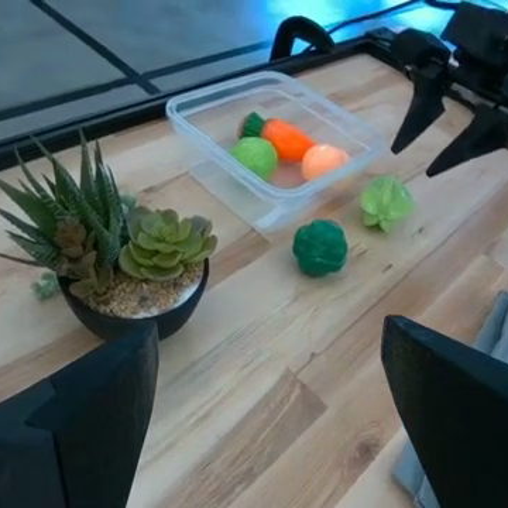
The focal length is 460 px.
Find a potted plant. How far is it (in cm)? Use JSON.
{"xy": [126, 253], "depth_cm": 29.5}
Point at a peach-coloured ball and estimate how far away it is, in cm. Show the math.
Position in the image: (326, 157)
Opposite edges: (301, 169), (340, 149)
Apparent span = sqrt((340 - 301)**2 + (169 - 149)**2) = 44 px
Physical span ~ 4.3 cm
Distance = focal length * physical span / apparent span = 460 * 4.3 / 44 = 45.0 cm
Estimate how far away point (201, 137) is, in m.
0.406
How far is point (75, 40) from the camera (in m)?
2.537
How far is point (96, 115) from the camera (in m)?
0.497
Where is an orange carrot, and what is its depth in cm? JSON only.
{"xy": [273, 129], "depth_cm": 49.7}
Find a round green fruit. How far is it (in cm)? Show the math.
Position in the image: (254, 153)
Opposite edges: (238, 141), (275, 167)
Apparent span = sqrt((275 - 238)**2 + (167 - 141)**2) = 45 px
Physical span ~ 4.7 cm
Distance = focal length * physical span / apparent span = 460 * 4.7 / 45 = 48.0 cm
